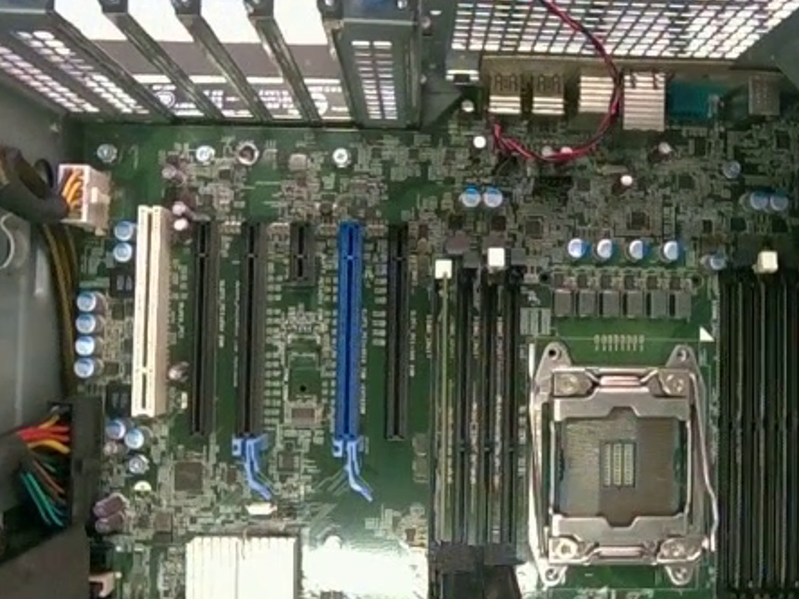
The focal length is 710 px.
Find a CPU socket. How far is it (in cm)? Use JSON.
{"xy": [623, 482], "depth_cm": 30.2}
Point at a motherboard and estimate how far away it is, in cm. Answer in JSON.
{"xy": [378, 351], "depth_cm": 30.3}
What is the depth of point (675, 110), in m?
0.306
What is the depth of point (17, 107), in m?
0.264
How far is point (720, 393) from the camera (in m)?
0.306
